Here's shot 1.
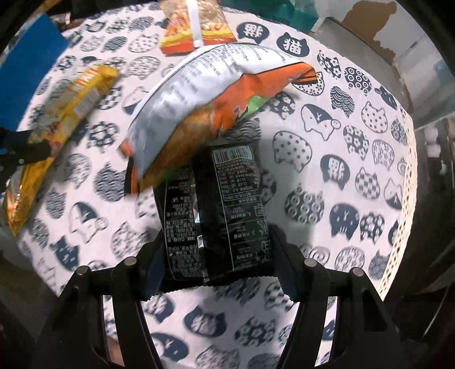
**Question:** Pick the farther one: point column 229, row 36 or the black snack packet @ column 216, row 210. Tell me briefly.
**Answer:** The farther one is point column 229, row 36.

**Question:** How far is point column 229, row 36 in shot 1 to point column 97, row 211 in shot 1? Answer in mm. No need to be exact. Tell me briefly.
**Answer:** Approximately 221 mm.

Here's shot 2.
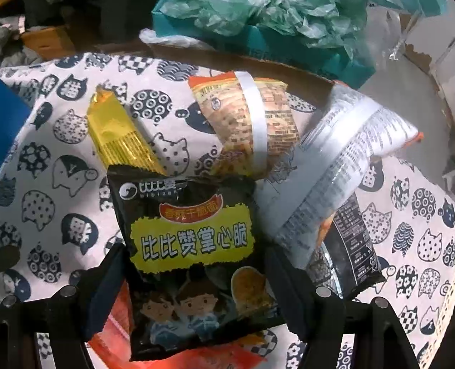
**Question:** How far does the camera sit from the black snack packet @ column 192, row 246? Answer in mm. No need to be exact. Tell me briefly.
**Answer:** Around 100 mm.

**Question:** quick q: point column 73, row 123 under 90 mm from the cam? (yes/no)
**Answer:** No

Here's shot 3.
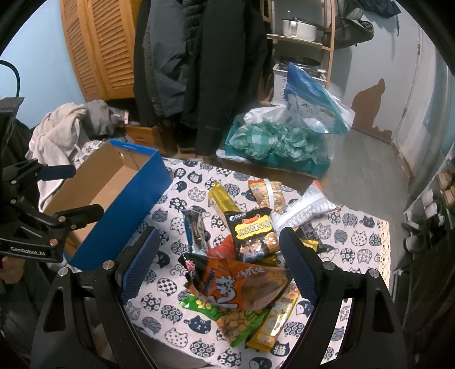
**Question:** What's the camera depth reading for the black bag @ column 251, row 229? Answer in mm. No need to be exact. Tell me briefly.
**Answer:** 289 mm.

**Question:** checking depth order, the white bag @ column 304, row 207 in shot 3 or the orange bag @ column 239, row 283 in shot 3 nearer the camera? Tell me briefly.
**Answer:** The orange bag, I think.

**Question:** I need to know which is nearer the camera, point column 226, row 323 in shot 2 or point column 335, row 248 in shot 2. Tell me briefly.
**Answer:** Point column 226, row 323 in shot 2, it seems.

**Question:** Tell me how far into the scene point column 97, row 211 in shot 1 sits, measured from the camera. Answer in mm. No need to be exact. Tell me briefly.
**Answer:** 134 mm or so.

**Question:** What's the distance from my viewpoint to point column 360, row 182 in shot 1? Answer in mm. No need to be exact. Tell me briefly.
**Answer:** Close to 143 mm.

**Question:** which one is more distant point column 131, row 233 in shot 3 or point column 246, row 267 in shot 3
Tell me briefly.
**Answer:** Looks like point column 131, row 233 in shot 3.

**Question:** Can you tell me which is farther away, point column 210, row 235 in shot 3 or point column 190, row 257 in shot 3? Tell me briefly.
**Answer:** Point column 210, row 235 in shot 3, I'd say.

